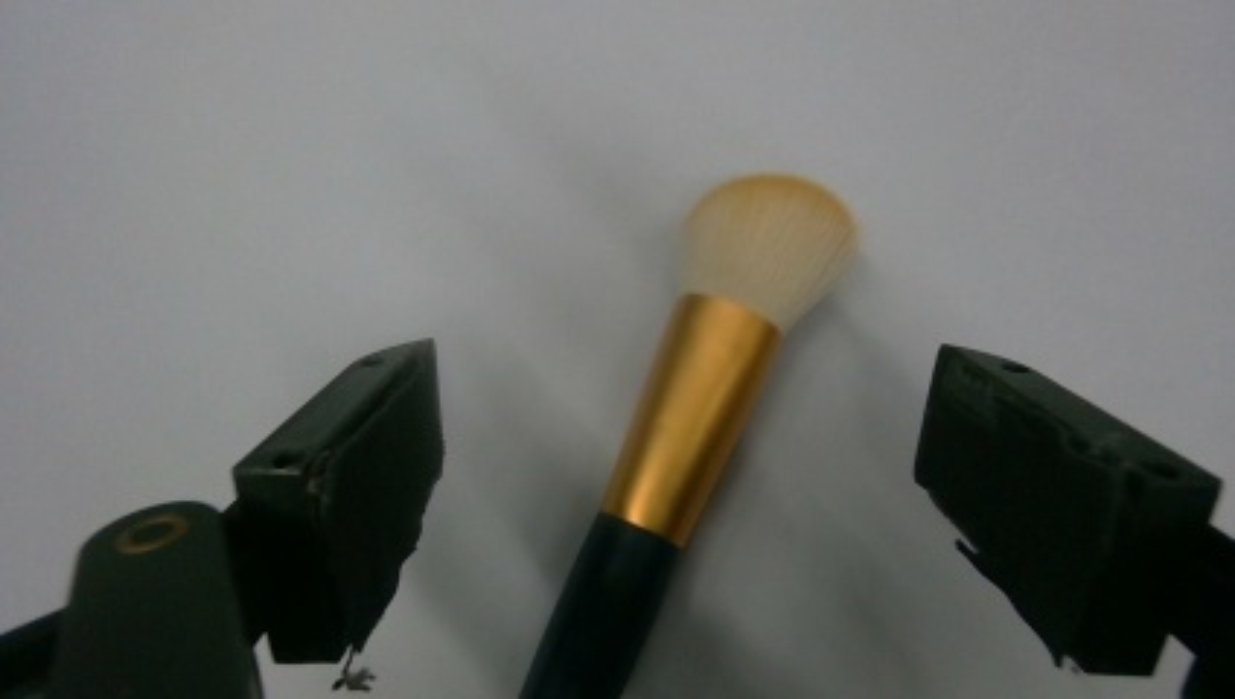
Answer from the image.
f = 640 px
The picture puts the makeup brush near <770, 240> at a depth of 12.3cm.
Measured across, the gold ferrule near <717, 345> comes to 1.9cm.
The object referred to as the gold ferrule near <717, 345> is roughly 4.5cm long.
